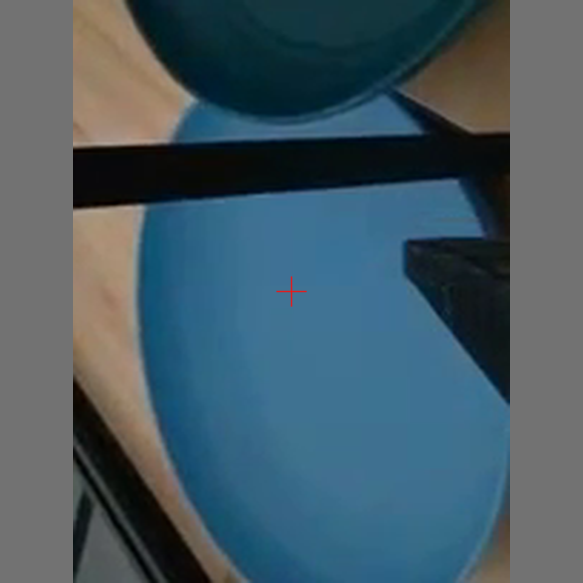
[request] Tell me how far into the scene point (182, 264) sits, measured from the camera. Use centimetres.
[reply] 40.3 cm
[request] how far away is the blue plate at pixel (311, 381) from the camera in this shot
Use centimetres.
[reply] 35.6 cm
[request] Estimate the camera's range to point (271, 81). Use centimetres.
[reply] 25.4 cm
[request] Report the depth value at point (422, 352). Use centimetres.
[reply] 31.2 cm
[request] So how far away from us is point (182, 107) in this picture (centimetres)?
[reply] 40.2 cm
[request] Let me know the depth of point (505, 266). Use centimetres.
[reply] 8.4 cm
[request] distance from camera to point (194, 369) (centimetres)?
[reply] 40.8 cm
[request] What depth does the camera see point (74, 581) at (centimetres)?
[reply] 256.3 cm
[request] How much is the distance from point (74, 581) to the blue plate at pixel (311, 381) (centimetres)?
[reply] 239.8 cm
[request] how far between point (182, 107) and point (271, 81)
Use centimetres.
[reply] 15.6 cm
